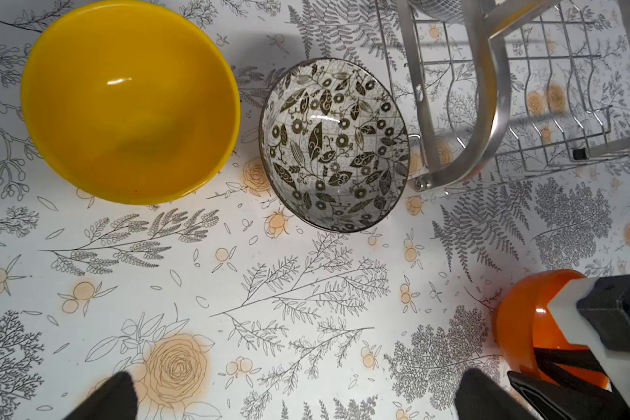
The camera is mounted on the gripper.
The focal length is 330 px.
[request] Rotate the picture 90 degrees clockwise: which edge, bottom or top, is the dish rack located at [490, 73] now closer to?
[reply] Bottom.
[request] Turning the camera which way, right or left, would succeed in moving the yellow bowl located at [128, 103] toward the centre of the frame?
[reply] Left.
